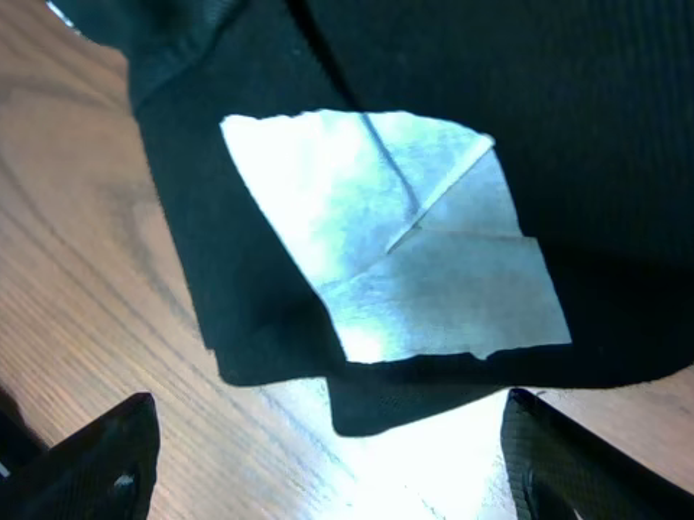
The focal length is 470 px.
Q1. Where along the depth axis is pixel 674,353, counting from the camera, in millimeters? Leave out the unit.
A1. 120

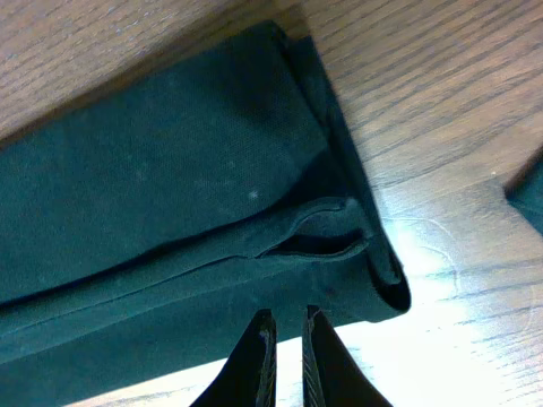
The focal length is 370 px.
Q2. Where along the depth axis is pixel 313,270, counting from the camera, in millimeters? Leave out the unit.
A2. 183

